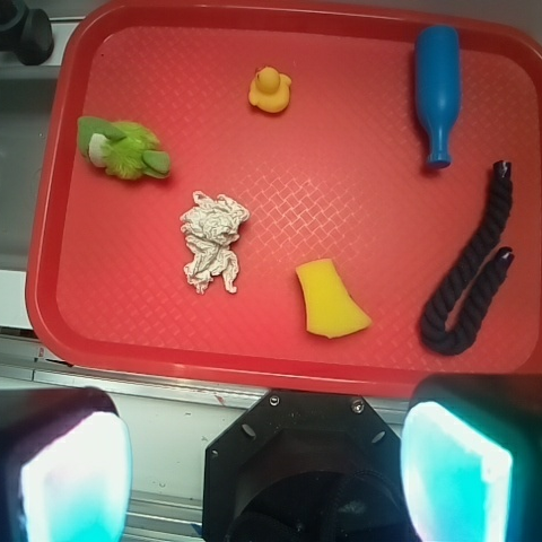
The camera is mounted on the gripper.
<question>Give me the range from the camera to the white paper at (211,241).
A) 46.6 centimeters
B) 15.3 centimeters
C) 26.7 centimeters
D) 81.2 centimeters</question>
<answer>C)</answer>
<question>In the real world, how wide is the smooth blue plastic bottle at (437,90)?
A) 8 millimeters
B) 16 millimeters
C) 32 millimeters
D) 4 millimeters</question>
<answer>C)</answer>
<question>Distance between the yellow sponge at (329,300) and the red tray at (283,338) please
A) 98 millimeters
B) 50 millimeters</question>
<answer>B)</answer>
